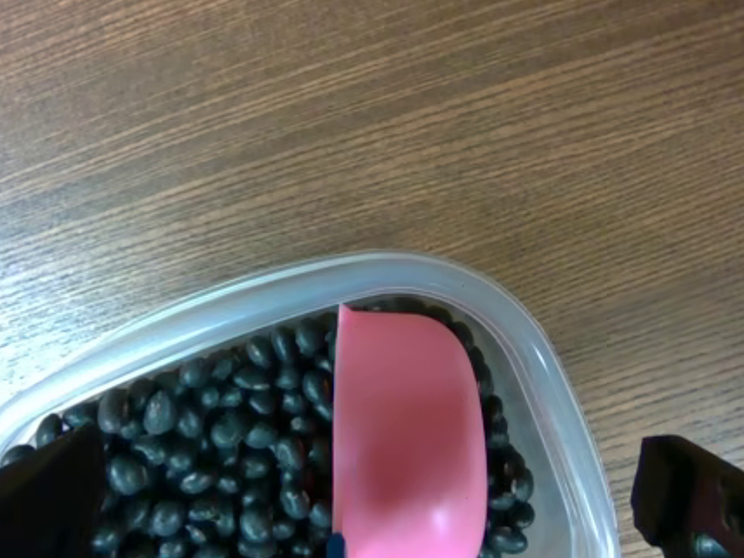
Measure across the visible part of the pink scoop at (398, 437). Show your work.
True span ≈ 3.6 cm
Edges: (334, 437), (484, 437)
Span in pixels = 484 - 334 = 150 px
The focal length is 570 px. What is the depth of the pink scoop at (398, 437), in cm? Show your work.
Depth = focal length × true span / span in pixels = 570 × 3.6 / 150 = 13.7 cm
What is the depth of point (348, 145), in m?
0.21
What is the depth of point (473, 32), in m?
0.20
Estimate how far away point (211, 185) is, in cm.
21.2
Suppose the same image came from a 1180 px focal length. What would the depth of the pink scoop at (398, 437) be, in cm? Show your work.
Depth = focal length × true span / span in pixels = 1180 × 3.6 / 150 = 28.3 cm
